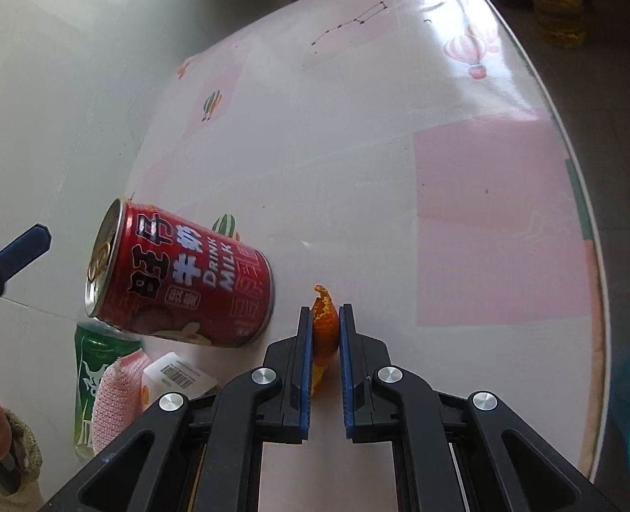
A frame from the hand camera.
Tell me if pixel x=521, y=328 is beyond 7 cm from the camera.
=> yes
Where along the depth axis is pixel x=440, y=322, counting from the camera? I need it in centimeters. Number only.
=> 12.5
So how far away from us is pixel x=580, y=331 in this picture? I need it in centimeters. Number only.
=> 8.5
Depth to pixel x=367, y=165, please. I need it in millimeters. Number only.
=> 174
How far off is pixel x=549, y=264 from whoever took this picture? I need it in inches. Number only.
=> 4.0
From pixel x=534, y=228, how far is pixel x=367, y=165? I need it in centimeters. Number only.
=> 10.2
